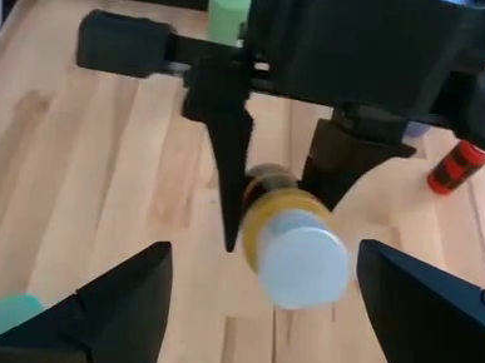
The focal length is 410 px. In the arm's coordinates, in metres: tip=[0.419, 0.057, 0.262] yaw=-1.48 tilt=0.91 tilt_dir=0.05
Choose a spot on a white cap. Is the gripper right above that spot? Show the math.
White cap: at (301, 264)
Going straight down, the gripper lands at: (270, 274)
Error right in the image: about 0.008 m
Error up in the image: about 0.002 m
Image right, in the arm's axes = (cos(yaw), sin(yaw)) = (cos(-1.48), sin(-1.48)) = (0.091, -0.996)
Image up, in the arm's axes = (-sin(yaw), cos(yaw)) = (0.996, 0.091)
Move = error right * image right + error up * image up = 0.008 * (0.091, -0.996) + 0.002 * (0.996, 0.091) = (0.003, -0.008) m
New position = tip + move = (0.419, 0.057) + (0.003, -0.008) = (0.422, 0.049) m
Length of the move = sqrt(0.003^2 + (-0.008)^2) = 0.009 m
Lined up (within 0.02 m)? 0.009 < 0.02, so yes
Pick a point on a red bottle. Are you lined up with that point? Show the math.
Red bottle: at (459, 168)
Going straight down, the gripper lands at: (270, 274)
Error right in the image: about 0.232 m
Error up in the image: about 0.201 m
Image right, in the arm's axes = (cos(yaw), sin(yaw)) = (cos(-1.48), sin(-1.48)) = (0.091, -0.996)
Image up, in the arm's axes = (-sin(yaw), cos(yaw)) = (0.996, 0.091)
Move = error right * image right + error up * image up = 0.232 * (0.091, -0.996) + 0.201 * (0.996, 0.091) = (0.221, -0.213) m
New position = tip + move = (0.419, 0.057) + (0.221, -0.213) = (0.640, -0.156) m
Length of the move = sqrt(0.221^2 + (-0.213)^2) = 0.307 m
Lined up (within 0.02 m)? 0.307 >= 0.02, so no
